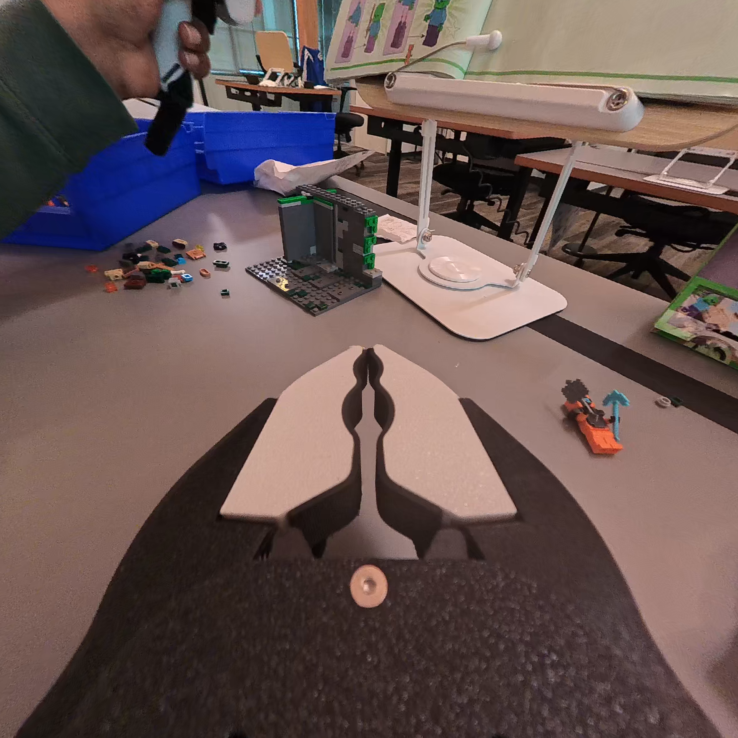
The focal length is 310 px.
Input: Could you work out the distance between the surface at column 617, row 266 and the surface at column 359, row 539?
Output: 111.4 inches
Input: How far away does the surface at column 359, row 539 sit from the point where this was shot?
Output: 6.2 inches
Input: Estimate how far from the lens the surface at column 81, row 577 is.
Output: 5.5 inches
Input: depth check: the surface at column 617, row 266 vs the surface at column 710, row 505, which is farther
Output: the surface at column 617, row 266
